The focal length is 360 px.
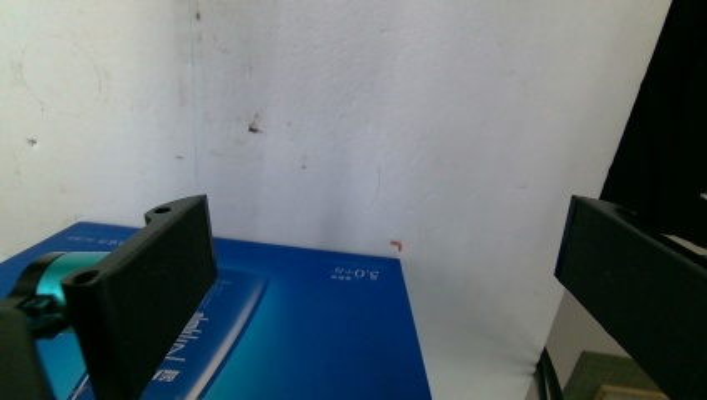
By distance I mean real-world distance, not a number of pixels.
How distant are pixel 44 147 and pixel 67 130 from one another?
0.074ft

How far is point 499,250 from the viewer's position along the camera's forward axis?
0.28m

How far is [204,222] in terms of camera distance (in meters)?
0.09

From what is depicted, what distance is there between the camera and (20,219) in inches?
10.52

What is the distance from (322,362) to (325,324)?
2.7cm

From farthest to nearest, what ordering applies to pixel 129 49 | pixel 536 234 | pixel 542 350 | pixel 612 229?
pixel 542 350 → pixel 536 234 → pixel 129 49 → pixel 612 229

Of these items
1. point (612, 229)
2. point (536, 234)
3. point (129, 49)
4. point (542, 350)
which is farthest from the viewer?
point (542, 350)

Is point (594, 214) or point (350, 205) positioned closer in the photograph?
point (594, 214)

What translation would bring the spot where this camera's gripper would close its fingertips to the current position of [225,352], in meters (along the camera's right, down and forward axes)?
(-0.070, 0.066, 0.057)

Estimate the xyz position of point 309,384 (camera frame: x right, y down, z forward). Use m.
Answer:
(-0.019, 0.083, 0.161)

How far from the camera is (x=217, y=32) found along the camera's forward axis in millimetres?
227

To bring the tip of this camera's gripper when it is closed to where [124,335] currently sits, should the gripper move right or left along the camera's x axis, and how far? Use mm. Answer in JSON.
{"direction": "left", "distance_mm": 50}

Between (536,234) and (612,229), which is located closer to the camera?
(612,229)

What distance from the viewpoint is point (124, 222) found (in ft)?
0.88

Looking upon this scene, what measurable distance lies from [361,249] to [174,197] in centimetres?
14.3

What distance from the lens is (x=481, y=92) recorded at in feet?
0.79

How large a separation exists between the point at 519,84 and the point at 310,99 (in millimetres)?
140

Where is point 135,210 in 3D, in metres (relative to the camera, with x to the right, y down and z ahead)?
(-0.160, 0.009, 0.266)

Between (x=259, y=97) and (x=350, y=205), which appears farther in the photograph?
(x=350, y=205)

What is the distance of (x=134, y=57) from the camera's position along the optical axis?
0.757ft

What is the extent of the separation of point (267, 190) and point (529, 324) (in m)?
0.24

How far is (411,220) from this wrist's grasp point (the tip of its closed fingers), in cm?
16.4

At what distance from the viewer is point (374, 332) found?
20.0 cm

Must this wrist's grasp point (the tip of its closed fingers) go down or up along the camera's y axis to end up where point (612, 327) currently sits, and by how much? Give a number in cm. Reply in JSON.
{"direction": "down", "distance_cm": 2.2}

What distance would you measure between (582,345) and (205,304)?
4.366 ft

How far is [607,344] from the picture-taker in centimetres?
115.2

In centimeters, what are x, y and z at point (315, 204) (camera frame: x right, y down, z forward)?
(-2.6, 0.4, 26.6)
